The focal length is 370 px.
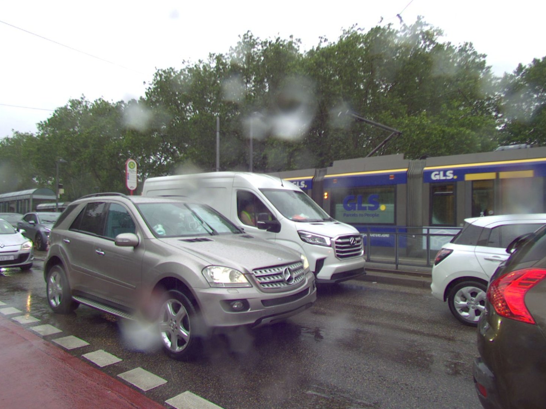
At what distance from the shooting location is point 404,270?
8588 mm

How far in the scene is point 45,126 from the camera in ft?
228

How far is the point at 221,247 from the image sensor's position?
3875 millimetres

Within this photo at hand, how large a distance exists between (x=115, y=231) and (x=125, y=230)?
0.51m

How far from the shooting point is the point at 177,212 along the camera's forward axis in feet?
16.7

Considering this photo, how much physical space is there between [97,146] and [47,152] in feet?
42.7

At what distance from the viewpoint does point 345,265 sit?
263 inches

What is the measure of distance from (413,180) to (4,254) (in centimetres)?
1136

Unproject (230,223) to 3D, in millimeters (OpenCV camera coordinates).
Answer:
(-642, 271, 5528)

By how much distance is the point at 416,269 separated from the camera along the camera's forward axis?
864cm

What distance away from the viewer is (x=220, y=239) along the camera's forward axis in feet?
13.9

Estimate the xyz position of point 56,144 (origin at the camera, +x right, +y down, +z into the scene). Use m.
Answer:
(-34.27, -9.24, 57.47)

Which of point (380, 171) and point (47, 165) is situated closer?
point (380, 171)

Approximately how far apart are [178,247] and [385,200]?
30.3ft

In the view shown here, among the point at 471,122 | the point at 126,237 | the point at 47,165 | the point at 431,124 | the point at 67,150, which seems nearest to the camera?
the point at 126,237

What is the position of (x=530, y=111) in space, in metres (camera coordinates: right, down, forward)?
(29.03, -10.17, 43.56)

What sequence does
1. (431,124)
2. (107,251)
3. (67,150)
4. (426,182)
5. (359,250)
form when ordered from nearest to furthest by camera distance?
(107,251)
(359,250)
(426,182)
(431,124)
(67,150)

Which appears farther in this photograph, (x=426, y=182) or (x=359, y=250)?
(x=426, y=182)

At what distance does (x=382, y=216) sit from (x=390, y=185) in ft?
3.20

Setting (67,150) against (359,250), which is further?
(67,150)

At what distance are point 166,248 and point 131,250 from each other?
1.81 ft

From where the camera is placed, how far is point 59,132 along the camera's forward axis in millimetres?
64045

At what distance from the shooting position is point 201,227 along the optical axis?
519 centimetres
